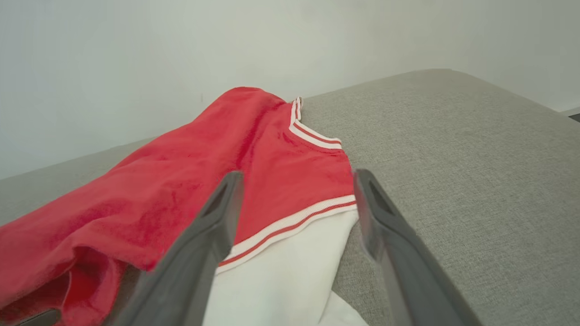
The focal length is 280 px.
What distance is there between the surface at (x=510, y=43) and the surface at (x=161, y=292)? A rough figure will do.
Answer: 824 mm
How much distance separates the camera from the surface at (x=540, y=168)? A rough figure will do.
Answer: 212 mm
depth check: the surface at (x=199, y=153) vs the surface at (x=185, y=68), which is farther
Answer: the surface at (x=185, y=68)
